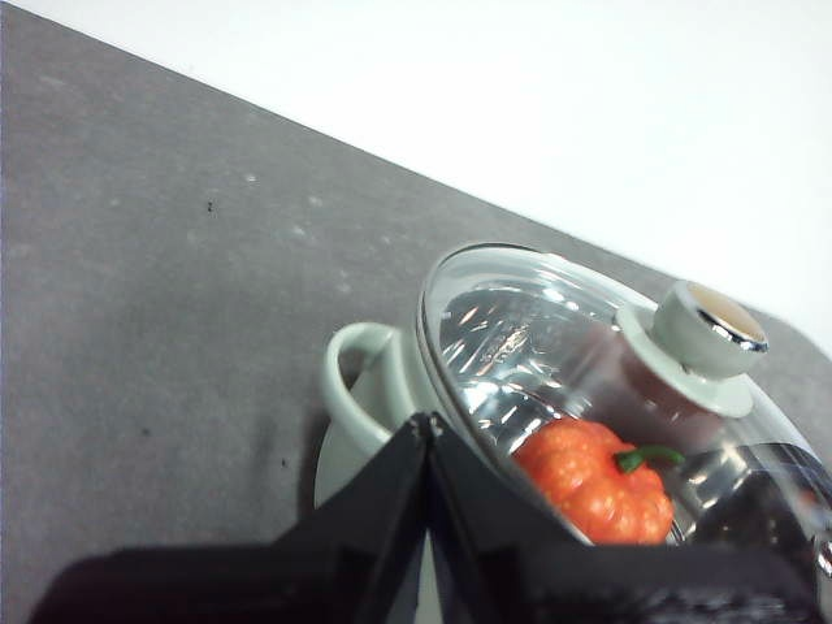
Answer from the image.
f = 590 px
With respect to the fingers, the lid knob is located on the right.
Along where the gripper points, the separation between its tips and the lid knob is 11.1 cm.
